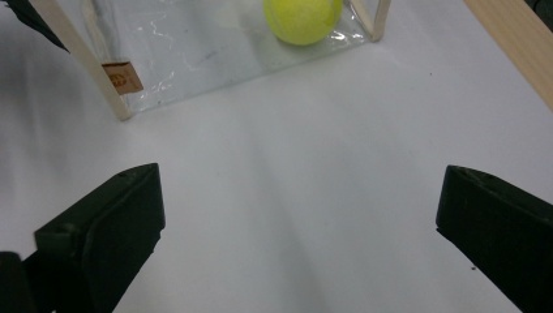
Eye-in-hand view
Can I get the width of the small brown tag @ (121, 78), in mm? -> Roughly 18 mm
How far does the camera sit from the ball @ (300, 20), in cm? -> Roughly 22.4 cm
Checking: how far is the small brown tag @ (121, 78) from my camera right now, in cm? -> Roughly 19.6 cm
